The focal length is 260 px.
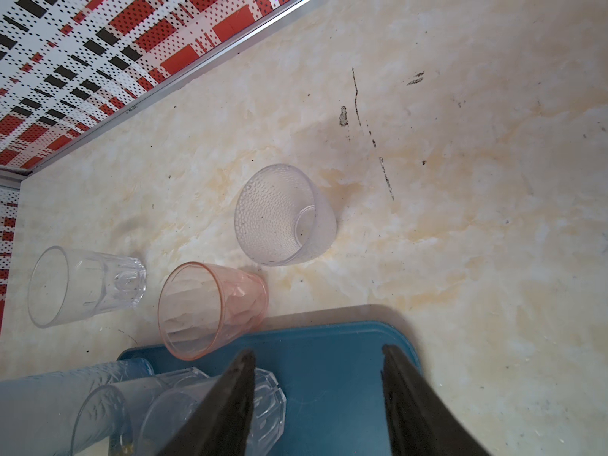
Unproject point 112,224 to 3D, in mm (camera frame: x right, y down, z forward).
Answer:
(-306, -6, 423)

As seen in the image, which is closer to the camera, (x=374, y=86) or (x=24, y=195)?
(x=374, y=86)

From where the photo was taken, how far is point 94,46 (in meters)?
0.399

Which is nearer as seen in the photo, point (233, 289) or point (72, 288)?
point (233, 289)

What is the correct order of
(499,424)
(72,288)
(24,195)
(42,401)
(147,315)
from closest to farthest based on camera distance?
(499,424)
(42,401)
(72,288)
(147,315)
(24,195)

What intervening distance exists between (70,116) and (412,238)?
2.145ft

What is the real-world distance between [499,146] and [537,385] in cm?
17.1

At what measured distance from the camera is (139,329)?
0.360m

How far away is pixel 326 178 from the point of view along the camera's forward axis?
27.1 cm

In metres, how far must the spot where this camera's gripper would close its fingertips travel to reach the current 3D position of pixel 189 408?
0.150

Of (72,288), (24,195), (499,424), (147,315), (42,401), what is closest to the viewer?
(499,424)

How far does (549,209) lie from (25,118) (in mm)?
793

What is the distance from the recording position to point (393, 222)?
233mm

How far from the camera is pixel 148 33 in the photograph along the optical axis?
39.2cm

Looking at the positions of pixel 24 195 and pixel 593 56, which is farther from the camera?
pixel 24 195

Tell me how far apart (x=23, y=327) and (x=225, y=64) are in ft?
1.837

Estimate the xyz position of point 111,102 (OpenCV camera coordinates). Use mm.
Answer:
(-362, -222, 497)

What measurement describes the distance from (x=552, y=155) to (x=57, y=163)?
76.9 cm

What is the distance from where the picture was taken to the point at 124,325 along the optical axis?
0.374 meters

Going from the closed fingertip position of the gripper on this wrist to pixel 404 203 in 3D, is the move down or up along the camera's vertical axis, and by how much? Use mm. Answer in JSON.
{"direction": "up", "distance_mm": 71}

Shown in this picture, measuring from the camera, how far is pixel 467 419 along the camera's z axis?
0.188m

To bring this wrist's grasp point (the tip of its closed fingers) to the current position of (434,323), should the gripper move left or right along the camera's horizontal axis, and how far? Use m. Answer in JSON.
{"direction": "right", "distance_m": 0.103}

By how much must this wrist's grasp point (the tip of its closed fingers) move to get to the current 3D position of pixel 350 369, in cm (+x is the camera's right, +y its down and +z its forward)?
(3.6, 6.8, 13.1)

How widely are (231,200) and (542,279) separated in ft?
1.018

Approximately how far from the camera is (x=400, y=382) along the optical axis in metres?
0.076

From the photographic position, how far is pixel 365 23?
280 mm

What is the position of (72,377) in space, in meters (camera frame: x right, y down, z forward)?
(-0.232, 0.140, 0.268)
